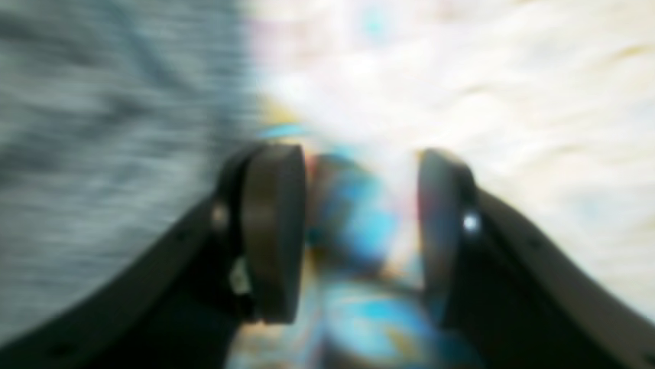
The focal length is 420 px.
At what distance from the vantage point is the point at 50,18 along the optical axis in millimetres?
172

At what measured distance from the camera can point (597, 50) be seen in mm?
119

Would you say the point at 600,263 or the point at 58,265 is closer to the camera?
the point at 600,263

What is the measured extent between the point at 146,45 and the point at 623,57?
6.27 inches

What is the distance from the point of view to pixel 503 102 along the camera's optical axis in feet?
0.42

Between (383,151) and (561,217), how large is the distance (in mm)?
58

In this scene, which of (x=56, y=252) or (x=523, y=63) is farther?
(x=56, y=252)

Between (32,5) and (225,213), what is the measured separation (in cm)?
14.8

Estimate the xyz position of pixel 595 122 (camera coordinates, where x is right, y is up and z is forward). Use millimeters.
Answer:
(79, 18, 118)

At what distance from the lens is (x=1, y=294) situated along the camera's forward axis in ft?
0.59

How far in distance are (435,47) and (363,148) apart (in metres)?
0.04

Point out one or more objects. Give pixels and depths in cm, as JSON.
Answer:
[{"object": "t-shirt", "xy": [17, 118], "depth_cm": 17.5}]

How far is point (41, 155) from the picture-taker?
0.571 ft

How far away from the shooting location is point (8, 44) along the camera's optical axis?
0.18 meters

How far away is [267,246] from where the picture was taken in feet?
0.29

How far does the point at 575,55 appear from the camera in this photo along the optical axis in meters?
0.12

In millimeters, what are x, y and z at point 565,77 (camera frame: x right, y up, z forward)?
(71, 32, 122)
